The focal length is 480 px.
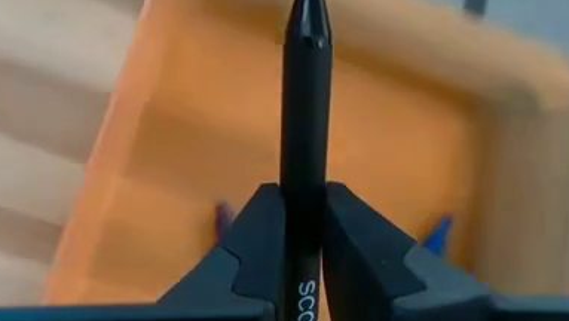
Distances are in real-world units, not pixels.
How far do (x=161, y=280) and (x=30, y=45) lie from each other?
4.60 inches

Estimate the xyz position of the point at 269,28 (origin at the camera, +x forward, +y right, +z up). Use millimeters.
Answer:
(236, -8, 65)

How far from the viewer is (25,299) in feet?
0.624

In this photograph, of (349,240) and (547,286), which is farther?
(547,286)

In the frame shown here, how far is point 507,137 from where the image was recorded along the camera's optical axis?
0.251 metres

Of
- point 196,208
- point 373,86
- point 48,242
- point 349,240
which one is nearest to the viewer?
point 349,240

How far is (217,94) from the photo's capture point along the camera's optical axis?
0.742 feet

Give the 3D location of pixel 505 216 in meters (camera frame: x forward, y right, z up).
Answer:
(0.240, 0.106, -0.026)

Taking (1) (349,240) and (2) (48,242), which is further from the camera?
(2) (48,242)

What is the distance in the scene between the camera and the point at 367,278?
0.075m

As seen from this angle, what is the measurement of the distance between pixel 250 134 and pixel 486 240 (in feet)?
0.427

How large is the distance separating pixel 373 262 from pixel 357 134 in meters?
0.177

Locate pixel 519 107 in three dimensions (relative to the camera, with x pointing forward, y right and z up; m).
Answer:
(0.240, 0.114, 0.026)

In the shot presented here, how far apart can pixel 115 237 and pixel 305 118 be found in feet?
0.454

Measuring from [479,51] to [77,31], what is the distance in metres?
0.184

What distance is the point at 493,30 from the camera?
8.49 inches

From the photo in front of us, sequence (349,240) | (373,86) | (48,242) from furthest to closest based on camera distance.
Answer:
1. (373,86)
2. (48,242)
3. (349,240)

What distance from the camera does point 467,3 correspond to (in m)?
1.419

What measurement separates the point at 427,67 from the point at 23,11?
0.193 m

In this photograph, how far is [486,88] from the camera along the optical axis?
24.6cm

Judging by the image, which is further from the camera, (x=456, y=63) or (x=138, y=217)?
(x=456, y=63)

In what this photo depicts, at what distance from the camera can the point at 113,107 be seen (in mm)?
165

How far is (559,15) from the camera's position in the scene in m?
1.537
